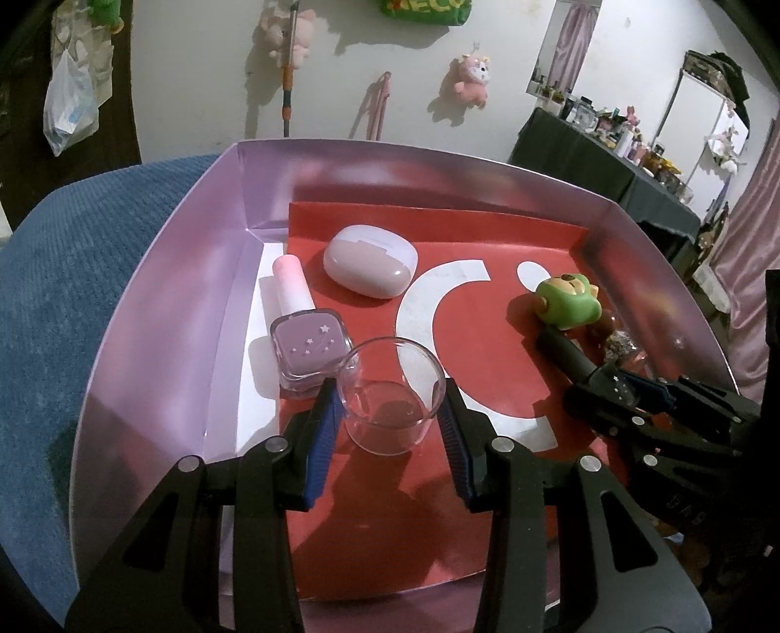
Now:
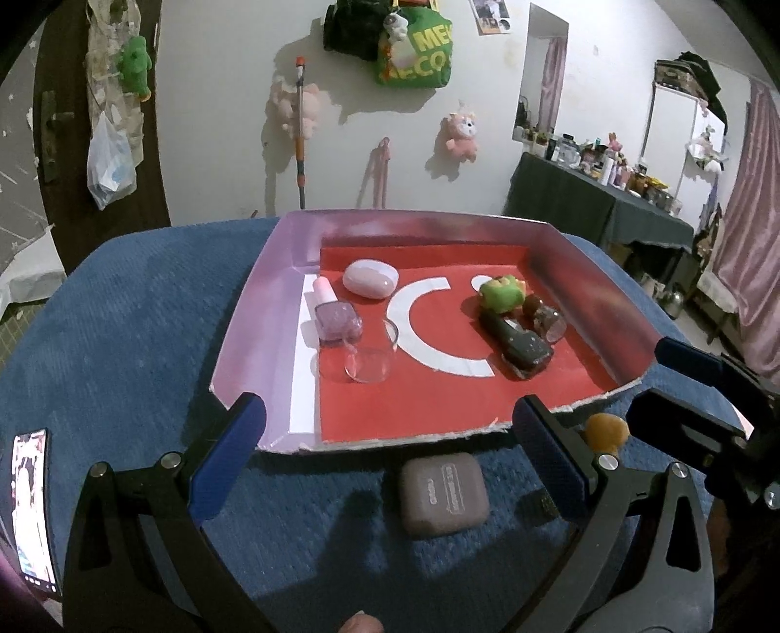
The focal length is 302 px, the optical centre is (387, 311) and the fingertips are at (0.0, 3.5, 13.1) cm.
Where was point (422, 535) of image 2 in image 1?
out of view
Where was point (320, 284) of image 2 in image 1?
[284, 269]
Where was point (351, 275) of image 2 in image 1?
[339, 255]
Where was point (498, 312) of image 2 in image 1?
[561, 330]
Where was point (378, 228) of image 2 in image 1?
[381, 174]
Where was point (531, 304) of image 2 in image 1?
[602, 322]
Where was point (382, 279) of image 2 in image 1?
[392, 266]
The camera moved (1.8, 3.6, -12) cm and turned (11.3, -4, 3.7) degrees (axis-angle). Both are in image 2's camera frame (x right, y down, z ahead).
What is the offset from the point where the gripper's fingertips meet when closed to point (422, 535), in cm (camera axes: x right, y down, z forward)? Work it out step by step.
In image 1: out of view, so can't triangulate
Estimated depth ≈ 12.6 cm
Right of the camera ≈ 1.9 cm
Down from the camera ≈ 11.9 cm
Offset = (right, down, depth) - fingertips = (1.9, 11.9, 12.6) - (0.0, 3.5, 13.1) = (1.9, 8.4, -0.5) cm
Between the fingers? no
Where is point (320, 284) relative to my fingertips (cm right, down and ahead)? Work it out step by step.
In image 1: (284, 269)
Lens distortion: small
Corrected for the turn = (284, 269) rotated by (-11.3, 4, -3.7) degrees = (307, 335)
Shift in y = 335 - 284 = 51 px
Pixels from centre = 335 - 311 = 24 px
Depth = (focal length · move down - pixels from centre · move ahead) / shift = (302 · 3.6 - 24 · (-12)) / 51 = (1087.2 - (-288)) / 51 = 1375.2 / 51 = 27.0 cm
Right of the camera = (x - centre x) · depth / focal length = (320 - 387) · 27.0 / 302 = -6.0 cm
Down from the camera = (y - centre y) · depth / focal length = (284 - 311) · 27.0 / 302 = -2.4 cm
Offset = (right, down, depth) - fingertips = (-6.0, -2.4, 27.0) - (0.0, 3.5, 13.1) = (-6.0, -5.9, 13.9) cm
Between the fingers? no
